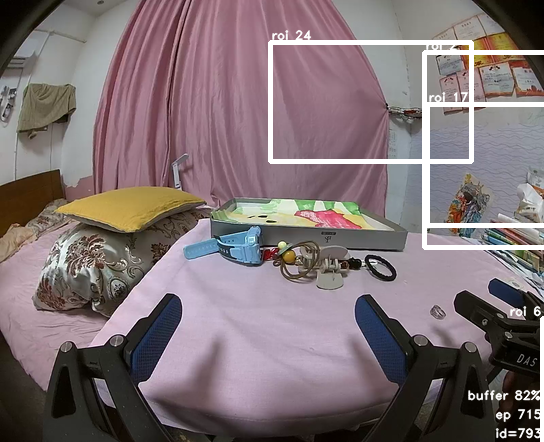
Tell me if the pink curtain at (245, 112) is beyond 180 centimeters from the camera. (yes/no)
no
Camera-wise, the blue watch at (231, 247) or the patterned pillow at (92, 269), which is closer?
the blue watch
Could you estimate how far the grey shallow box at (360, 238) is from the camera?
31.4 centimeters
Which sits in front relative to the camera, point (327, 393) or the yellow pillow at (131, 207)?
point (327, 393)
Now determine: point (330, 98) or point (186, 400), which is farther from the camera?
point (330, 98)
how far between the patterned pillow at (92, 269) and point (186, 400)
46.7 centimeters
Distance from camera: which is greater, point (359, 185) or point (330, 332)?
point (359, 185)
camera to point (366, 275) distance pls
25.2 centimeters
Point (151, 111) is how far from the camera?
117.1 centimeters
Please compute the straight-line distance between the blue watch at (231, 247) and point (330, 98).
139.3 centimeters
